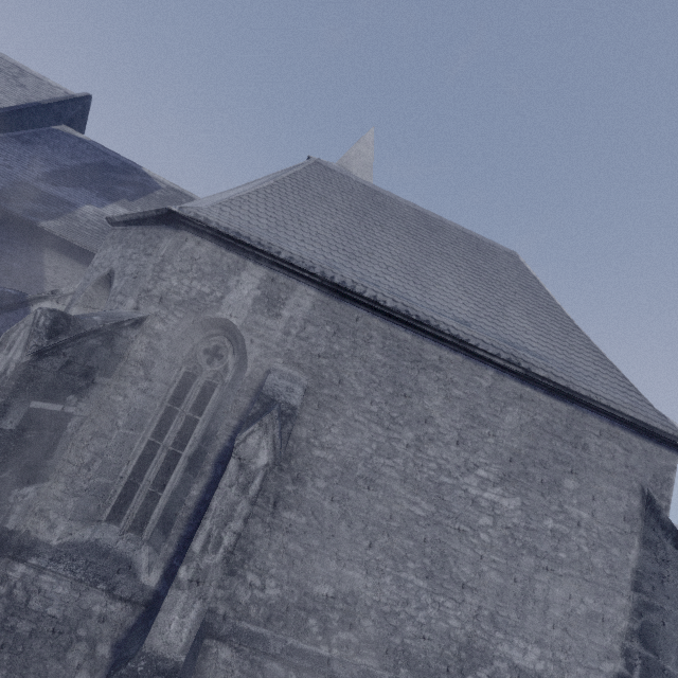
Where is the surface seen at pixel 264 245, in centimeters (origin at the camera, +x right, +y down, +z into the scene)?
(-128, -160, 579)

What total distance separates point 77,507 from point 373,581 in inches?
177

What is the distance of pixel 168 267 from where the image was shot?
5707mm

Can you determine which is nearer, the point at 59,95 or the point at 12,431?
the point at 12,431

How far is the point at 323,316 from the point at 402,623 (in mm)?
4917

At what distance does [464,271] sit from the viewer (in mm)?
8297

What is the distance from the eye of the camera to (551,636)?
5.38m

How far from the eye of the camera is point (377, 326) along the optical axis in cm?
598

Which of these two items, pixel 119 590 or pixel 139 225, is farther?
pixel 139 225

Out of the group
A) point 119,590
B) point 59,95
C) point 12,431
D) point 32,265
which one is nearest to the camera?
point 12,431

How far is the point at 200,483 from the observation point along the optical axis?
5.14 metres

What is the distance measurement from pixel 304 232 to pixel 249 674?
7147 millimetres

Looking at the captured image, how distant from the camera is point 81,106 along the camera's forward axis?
13680 millimetres

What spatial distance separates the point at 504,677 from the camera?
5.18 m

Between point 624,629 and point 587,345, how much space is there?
5188 mm

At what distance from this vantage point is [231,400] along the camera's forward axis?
5441 mm

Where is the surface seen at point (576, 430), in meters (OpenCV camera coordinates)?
(4.27, 1.65, 6.09)

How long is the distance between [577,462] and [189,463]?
21.7 ft

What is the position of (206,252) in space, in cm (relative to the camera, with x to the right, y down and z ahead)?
(-229, -149, 584)

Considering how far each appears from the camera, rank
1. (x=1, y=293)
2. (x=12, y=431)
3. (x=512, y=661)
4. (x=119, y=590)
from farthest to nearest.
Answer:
(x=1, y=293), (x=512, y=661), (x=119, y=590), (x=12, y=431)

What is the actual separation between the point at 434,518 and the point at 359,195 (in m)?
7.85

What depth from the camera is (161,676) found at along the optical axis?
3580mm

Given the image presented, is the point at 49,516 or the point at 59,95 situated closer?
the point at 49,516
